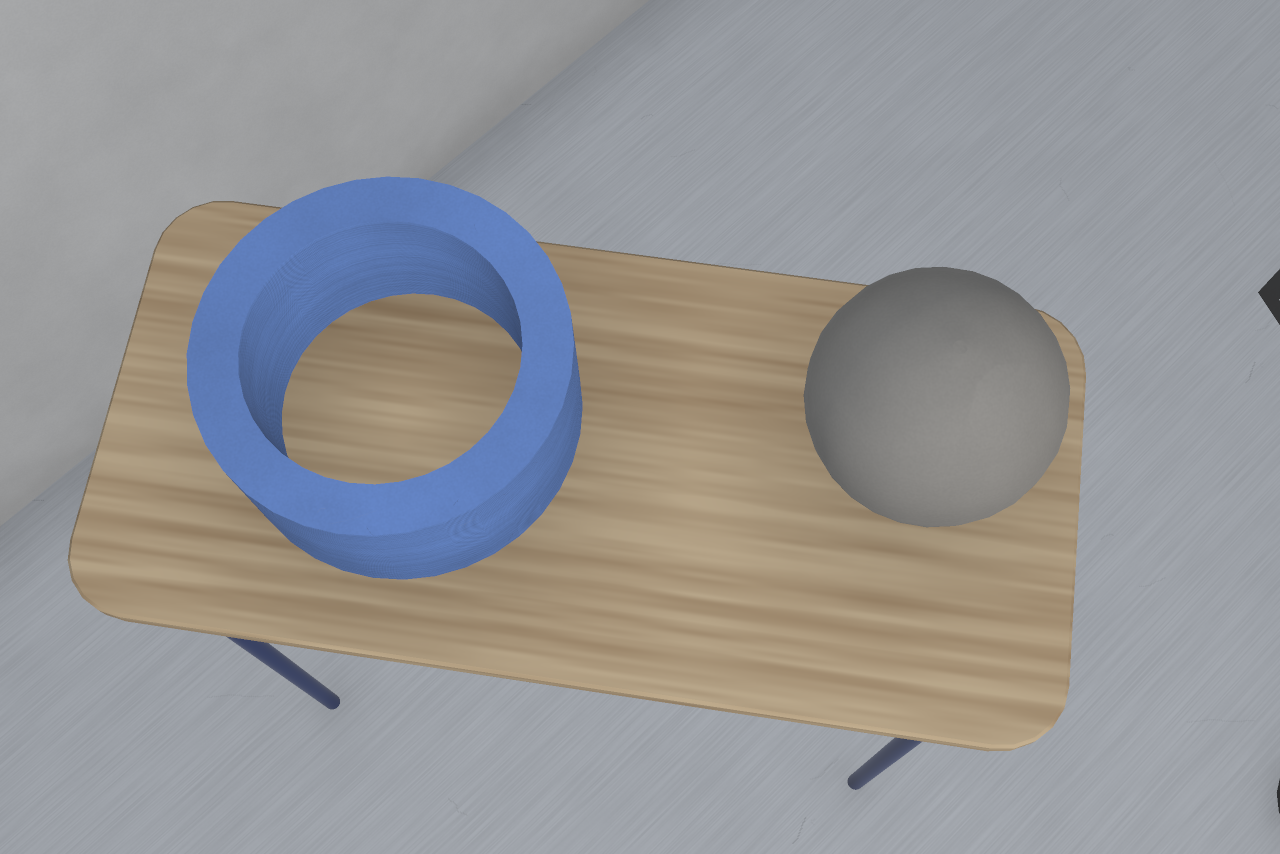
The estimated depth of the ball at x=937, y=397 from the camera is 14.2 in.
Between the spot at x=564, y=398 and the spot at x=404, y=669, the nearer to the camera turns out to be the spot at x=564, y=398.
The estimated depth of the spot at x=203, y=822 from the camera is 24.6 in.
The spot at x=663, y=655 is at a depth of 16.1 in.
